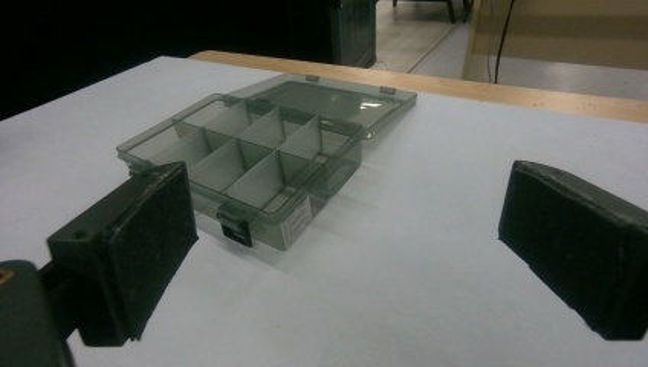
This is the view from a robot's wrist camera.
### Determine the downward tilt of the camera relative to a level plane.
39 degrees.

